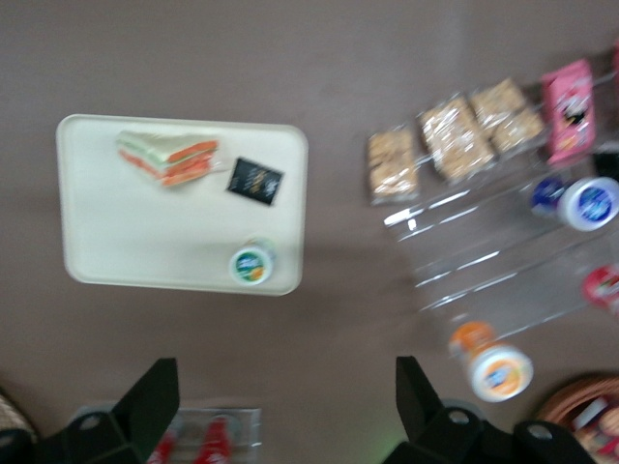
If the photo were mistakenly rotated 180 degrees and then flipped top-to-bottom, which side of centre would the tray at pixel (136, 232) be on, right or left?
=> right
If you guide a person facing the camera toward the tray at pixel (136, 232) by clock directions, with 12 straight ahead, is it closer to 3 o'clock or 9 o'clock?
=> 3 o'clock
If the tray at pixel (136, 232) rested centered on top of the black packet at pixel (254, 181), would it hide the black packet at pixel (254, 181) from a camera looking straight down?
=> yes
